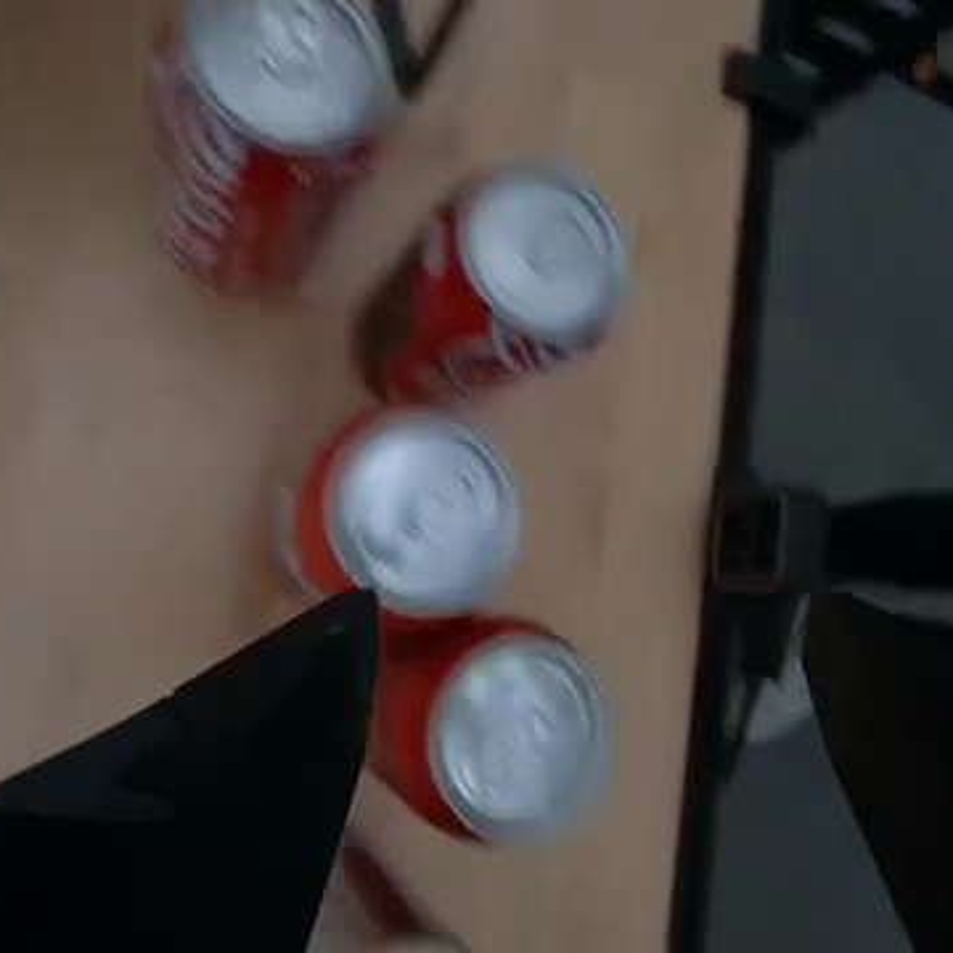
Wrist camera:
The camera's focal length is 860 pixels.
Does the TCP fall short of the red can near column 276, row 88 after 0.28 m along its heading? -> No.
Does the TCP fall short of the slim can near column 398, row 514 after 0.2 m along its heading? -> No.
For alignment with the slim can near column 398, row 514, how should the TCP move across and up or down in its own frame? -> Left by 0.043 m, down by 0.030 m.
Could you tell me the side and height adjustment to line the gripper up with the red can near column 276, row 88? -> Left by 0.075 m, up by 0.077 m.
